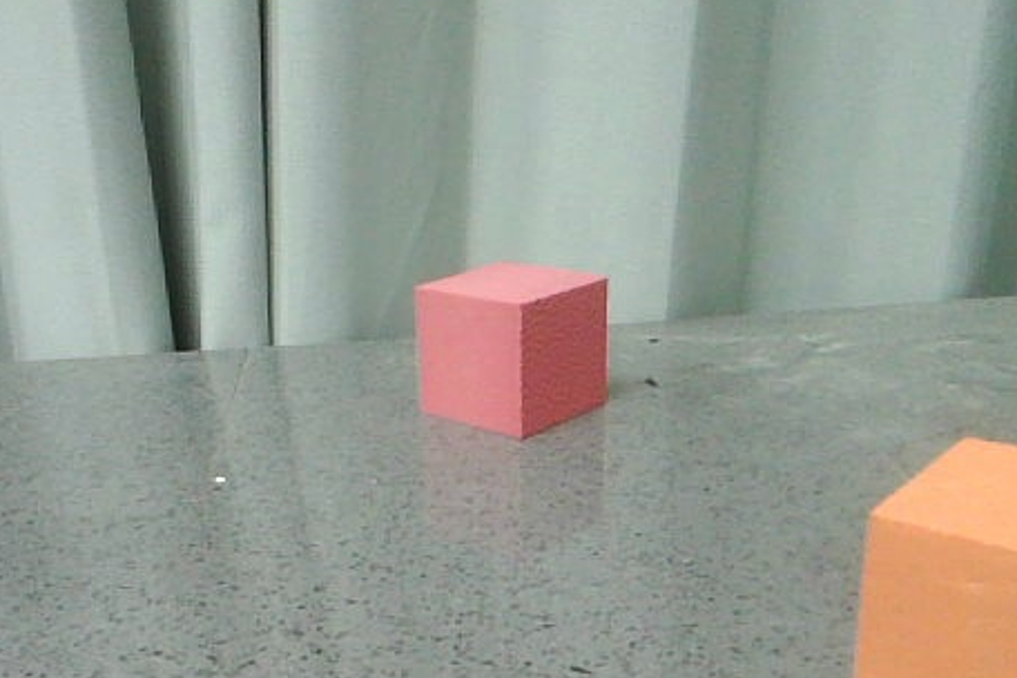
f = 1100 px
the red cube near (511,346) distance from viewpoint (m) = 0.46
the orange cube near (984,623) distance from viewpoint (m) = 0.23
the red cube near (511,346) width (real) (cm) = 8
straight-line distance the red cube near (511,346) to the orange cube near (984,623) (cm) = 25
